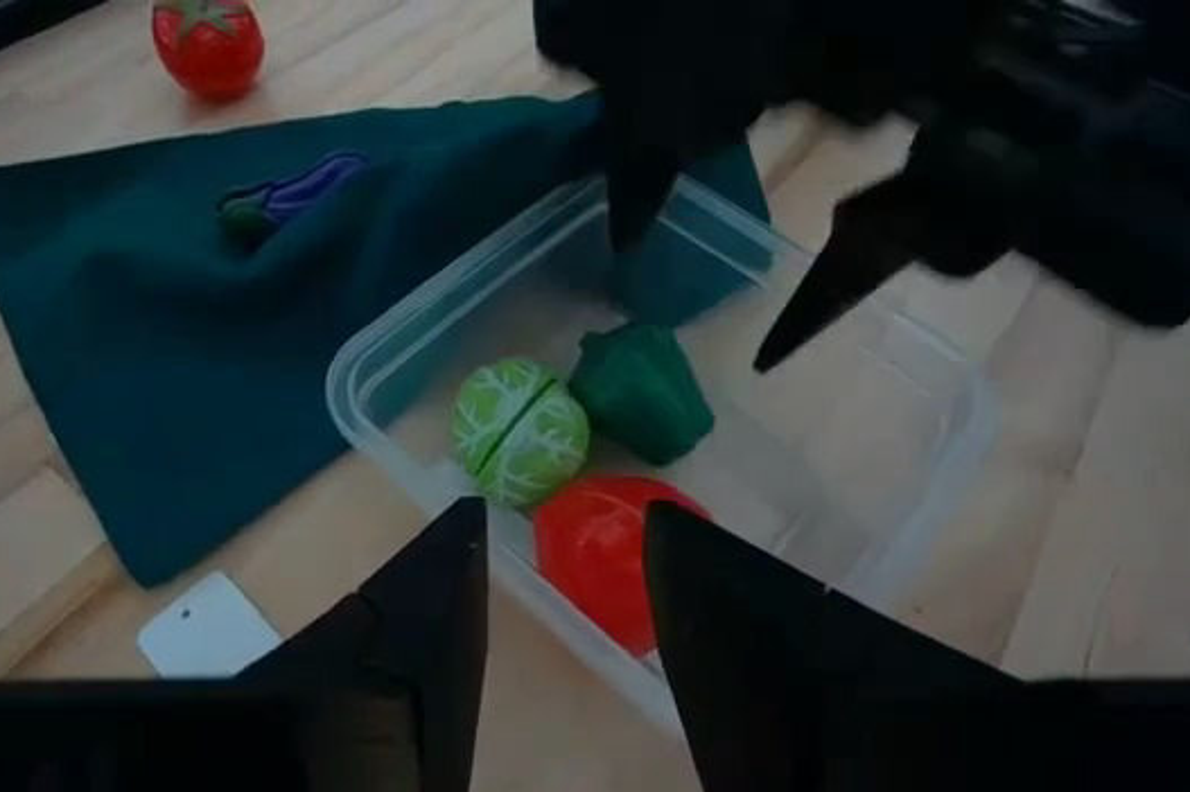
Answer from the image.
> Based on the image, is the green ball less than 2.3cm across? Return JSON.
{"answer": false}
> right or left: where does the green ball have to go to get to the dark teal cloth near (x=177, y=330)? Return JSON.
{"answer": "left"}
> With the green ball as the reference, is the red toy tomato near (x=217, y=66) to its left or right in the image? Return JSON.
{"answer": "left"}
